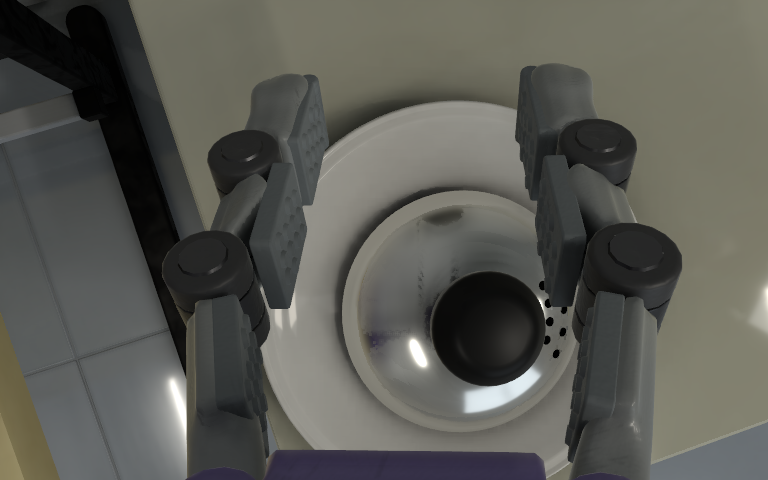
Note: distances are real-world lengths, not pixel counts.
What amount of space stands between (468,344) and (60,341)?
1039 mm

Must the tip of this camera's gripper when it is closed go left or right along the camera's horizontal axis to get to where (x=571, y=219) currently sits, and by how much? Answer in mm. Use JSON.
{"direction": "right", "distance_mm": 21}

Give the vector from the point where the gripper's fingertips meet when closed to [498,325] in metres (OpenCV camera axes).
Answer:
(0.028, 0.045, 0.071)

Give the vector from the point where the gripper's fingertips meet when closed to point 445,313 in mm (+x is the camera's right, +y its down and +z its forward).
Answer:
(12, 42, 75)

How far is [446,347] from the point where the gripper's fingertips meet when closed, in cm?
9.2

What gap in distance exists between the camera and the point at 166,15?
0.25 metres

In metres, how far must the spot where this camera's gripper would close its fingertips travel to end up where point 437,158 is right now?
0.12

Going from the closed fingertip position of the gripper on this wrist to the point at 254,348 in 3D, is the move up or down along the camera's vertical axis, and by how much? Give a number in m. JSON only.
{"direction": "down", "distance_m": 0.035}

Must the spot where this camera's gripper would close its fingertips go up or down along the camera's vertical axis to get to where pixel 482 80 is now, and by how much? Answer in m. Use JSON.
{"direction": "up", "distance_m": 0.044}

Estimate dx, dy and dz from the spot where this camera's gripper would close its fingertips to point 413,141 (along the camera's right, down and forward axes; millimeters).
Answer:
(4, -17, 114)

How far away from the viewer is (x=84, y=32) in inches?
40.11

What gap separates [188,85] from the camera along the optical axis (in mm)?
250

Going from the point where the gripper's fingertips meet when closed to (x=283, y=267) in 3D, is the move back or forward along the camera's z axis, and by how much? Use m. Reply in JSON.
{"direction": "back", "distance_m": 0.022}

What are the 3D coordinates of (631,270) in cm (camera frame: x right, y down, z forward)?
(3.4, 0.4, 9.0)

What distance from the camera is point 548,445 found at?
25.0cm

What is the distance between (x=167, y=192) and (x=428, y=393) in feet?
3.07

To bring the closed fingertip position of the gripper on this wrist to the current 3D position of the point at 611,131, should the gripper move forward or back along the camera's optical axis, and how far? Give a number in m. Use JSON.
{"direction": "back", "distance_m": 0.018}

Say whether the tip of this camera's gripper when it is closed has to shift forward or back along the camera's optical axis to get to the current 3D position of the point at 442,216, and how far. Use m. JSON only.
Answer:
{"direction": "forward", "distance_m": 0.104}

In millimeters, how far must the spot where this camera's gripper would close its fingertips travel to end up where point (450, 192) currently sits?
117

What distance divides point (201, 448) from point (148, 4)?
0.21 meters
